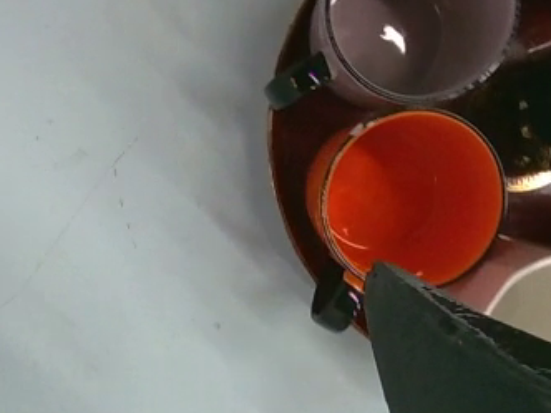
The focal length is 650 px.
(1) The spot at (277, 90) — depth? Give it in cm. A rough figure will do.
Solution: 32 cm
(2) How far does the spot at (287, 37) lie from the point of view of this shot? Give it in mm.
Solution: 371 mm
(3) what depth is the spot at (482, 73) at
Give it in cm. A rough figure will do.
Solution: 32 cm
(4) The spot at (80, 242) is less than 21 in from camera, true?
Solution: yes
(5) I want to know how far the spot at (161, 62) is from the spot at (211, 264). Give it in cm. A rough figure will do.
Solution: 13 cm
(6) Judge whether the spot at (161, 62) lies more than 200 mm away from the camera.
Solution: yes
